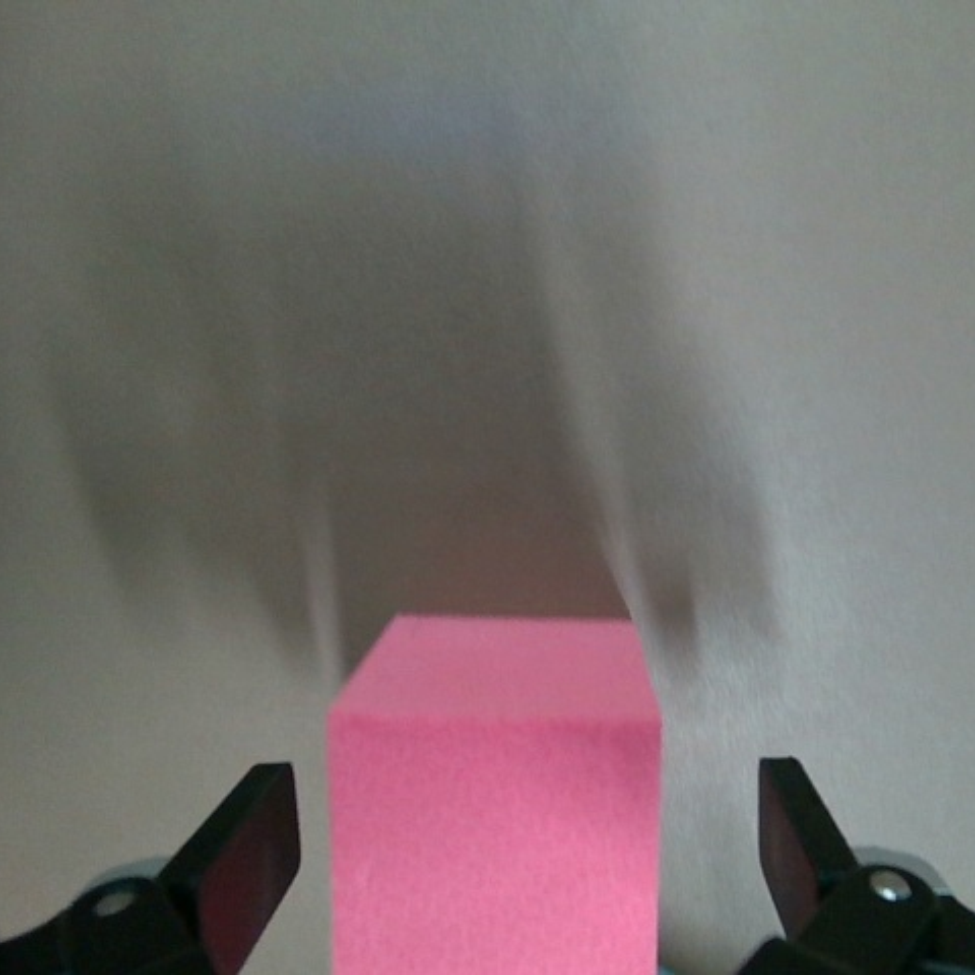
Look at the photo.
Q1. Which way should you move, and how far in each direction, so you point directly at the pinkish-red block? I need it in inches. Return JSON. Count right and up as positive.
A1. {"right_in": -0.2, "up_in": 0.8}

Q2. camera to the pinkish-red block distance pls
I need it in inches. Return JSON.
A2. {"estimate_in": 5.4}

